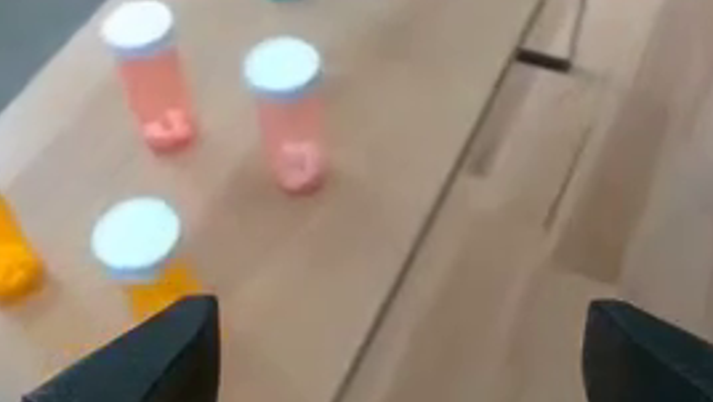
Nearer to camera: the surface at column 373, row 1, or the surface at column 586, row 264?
surface at column 373, row 1
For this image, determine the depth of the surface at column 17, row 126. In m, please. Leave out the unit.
0.378
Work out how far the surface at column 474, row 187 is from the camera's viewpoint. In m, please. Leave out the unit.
0.527
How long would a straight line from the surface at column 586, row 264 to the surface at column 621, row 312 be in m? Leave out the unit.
0.400
